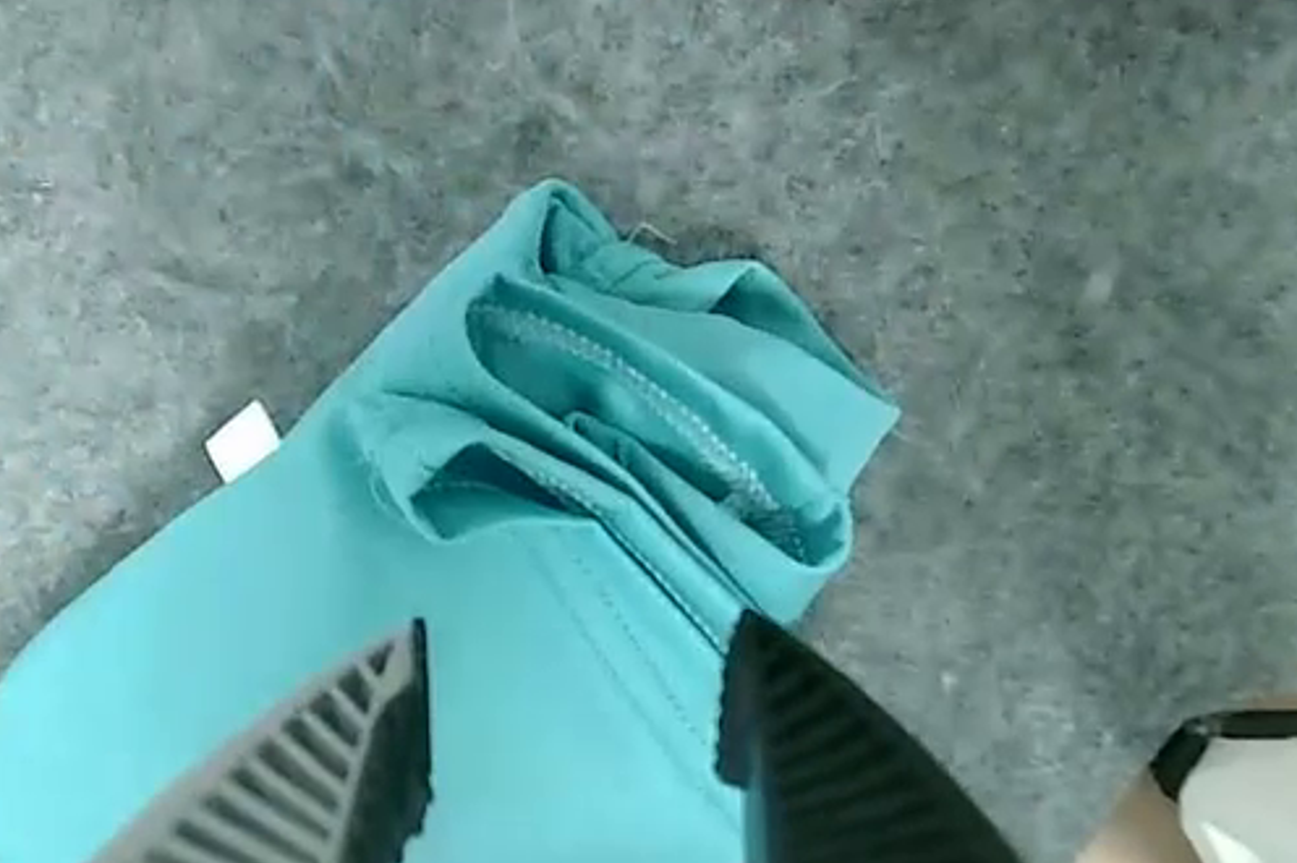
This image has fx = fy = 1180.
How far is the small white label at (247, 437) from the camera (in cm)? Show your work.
Physical size ≈ 1.5 cm
Edges: (213, 464), (270, 419)
Apparent size = √((270 − 213)² + (464 − 419)²) = 73 px
Depth = focal length × physical size ÷ apparent size = 1180 × 1.5 ÷ 73 = 24.2 cm
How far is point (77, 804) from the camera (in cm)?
23.2
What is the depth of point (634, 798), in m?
0.221
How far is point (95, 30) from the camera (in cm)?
23.9
